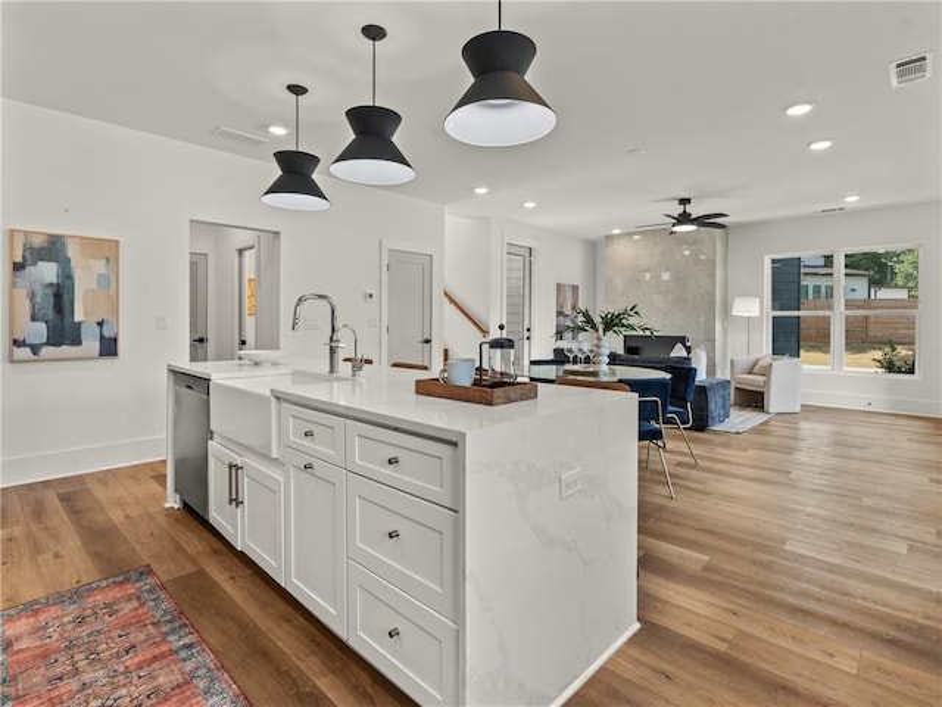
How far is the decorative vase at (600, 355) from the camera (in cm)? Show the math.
Edges: (601, 334), (601, 376)
Physical size ≈ 31.8 cm
Apparent size = 376 − 334 = 42 px
Focal length ≈ 510 px
Depth = focal length × physical size ÷ apparent size = 510 × 31.8 ÷ 42 = 386.1 cm
